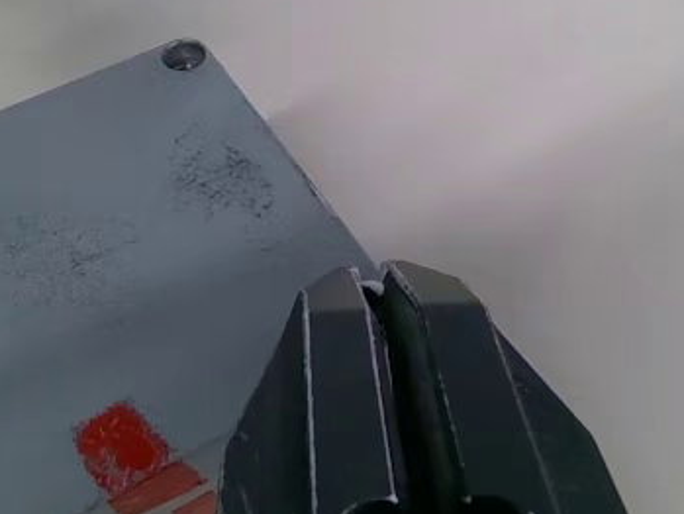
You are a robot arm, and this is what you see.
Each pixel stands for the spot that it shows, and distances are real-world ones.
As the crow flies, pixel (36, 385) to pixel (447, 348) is 6 cm.
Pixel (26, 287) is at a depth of 11 cm.
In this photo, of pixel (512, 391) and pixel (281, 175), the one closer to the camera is pixel (512, 391).
